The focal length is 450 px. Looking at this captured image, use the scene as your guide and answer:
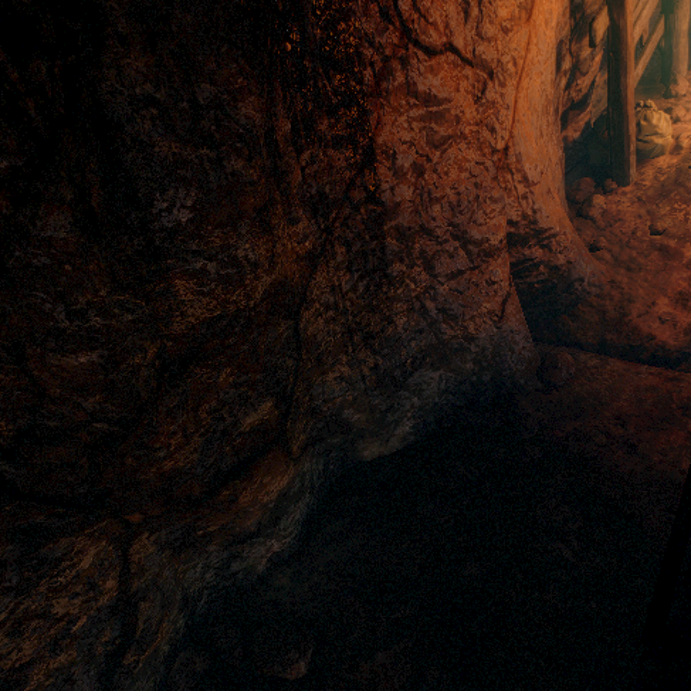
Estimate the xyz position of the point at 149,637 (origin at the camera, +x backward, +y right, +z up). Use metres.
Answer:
(-2.87, -1.28, -1.90)

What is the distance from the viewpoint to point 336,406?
4071 millimetres

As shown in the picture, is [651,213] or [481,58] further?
[651,213]

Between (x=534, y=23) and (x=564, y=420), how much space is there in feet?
12.2

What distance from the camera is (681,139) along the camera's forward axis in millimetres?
6774

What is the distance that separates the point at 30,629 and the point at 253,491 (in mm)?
1458

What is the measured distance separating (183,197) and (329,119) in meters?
1.34

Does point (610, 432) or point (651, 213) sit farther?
point (651, 213)

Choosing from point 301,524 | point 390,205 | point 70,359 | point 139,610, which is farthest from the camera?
point 301,524

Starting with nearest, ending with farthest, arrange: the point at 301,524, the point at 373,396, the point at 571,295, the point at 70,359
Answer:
the point at 70,359 → the point at 301,524 → the point at 373,396 → the point at 571,295

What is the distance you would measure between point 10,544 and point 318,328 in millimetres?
2204

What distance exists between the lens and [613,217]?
6442mm

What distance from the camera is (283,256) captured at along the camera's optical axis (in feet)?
8.98

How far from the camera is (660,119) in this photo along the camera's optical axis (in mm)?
6458

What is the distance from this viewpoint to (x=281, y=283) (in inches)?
108

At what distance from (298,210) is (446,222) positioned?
178 cm

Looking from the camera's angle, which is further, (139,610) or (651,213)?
(651,213)

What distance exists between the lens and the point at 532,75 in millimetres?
4734

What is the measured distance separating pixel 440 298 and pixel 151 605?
3.41m

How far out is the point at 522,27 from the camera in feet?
13.8

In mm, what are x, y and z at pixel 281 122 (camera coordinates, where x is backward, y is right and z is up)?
(-2574, -370, 1278)

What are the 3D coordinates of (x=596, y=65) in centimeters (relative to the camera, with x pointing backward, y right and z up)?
(-665, 351, 394)

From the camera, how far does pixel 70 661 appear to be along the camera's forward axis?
8.00 ft
